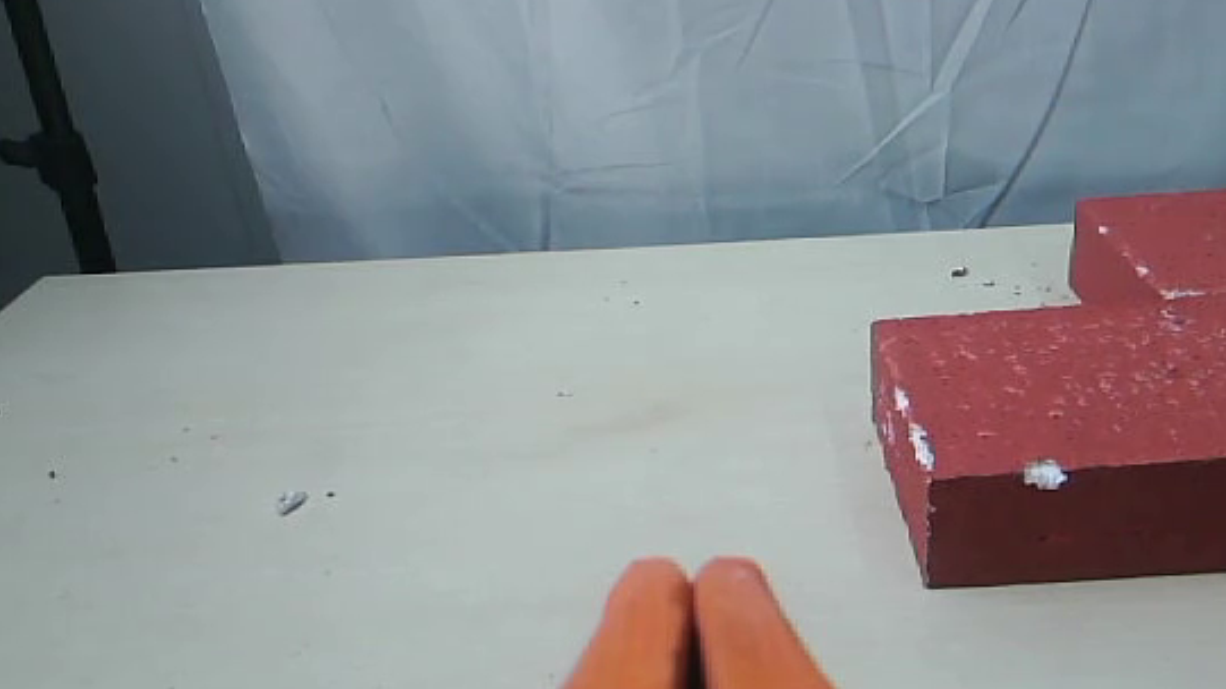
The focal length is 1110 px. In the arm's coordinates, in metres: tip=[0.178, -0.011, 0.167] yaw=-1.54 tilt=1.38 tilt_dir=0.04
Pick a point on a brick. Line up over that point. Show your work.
Brick: at (1177, 413)
Where the gripper would land: below the image
Offset right in the image ≈ 0.176 m
Offset up in the image ≈ 0.251 m
Image right, in the arm's axes = (cos(yaw), sin(yaw)) = (cos(-1.54), sin(-1.54)) = (0.031, -1.000)
Image up, in the arm's axes = (-sin(yaw), cos(yaw)) = (1.000, 0.031)
Move = offset right * image right + offset up * image up = 0.176 * (0.031, -1.000) + 0.251 * (1.000, 0.031) = (0.256, -0.168) m
Target = tip + move = (0.178, -0.011) + (0.256, -0.168) = (0.434, -0.179) m
Length of the move = sqrt(0.256^2 + (-0.168)^2) = 0.306 m
Already lined up (within 0.02 m)? 0.306 >= 0.02, so no
